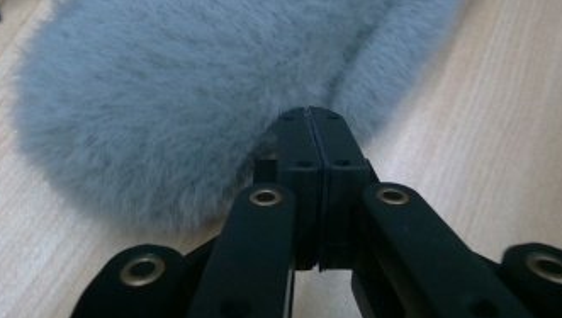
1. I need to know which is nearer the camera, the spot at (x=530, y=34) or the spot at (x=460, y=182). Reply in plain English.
the spot at (x=460, y=182)
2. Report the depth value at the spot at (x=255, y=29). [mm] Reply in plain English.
Its depth is about 118mm.
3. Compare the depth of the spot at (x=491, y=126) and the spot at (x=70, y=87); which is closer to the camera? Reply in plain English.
It looks like the spot at (x=70, y=87) is nearer.
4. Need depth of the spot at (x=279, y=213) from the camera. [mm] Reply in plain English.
The depth is 71mm.
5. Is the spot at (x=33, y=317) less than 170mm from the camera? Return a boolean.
True
